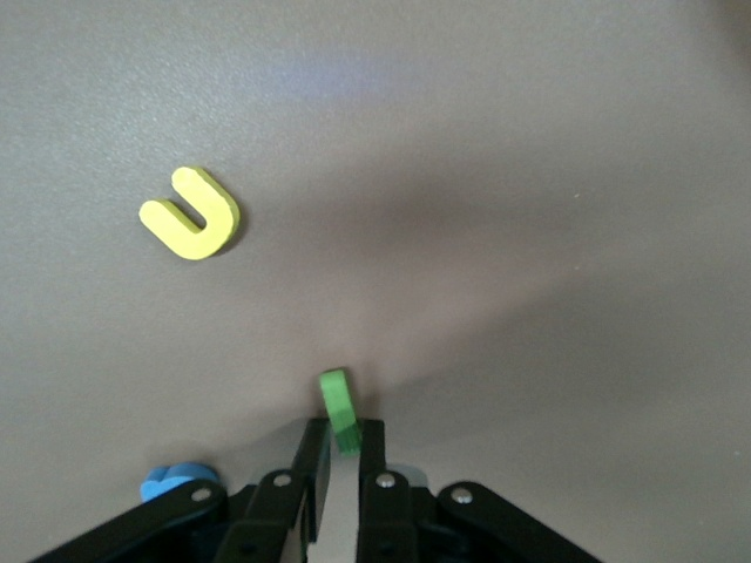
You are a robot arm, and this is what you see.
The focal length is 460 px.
Centering the claw on the thin green letter means moving it 2 millimeters to the left and 18 millimeters up.
